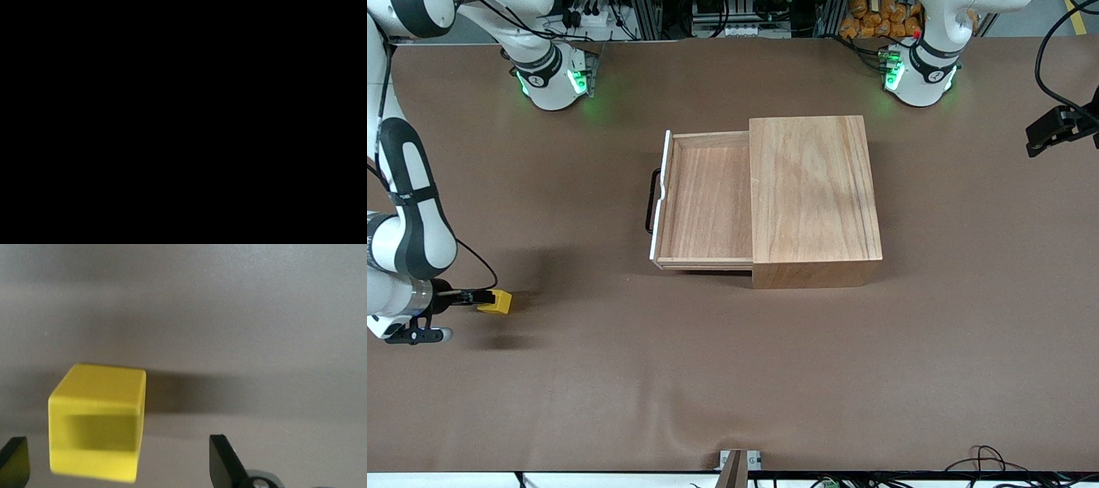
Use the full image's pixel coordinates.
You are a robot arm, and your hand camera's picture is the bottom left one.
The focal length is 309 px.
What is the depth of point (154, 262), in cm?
18.8
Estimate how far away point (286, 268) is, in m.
0.182
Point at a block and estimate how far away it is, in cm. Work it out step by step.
Pixel: (98, 431)
Opposite edges: (89, 477), (101, 365)
Apparent span = √((101 - 89)² + (477 - 365)²) = 113 px
Real span ≈ 6.9 cm
Distance = focal length · real span / apparent span = 309 · 6.9 / 113 = 18.9 cm
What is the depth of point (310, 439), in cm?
21.0
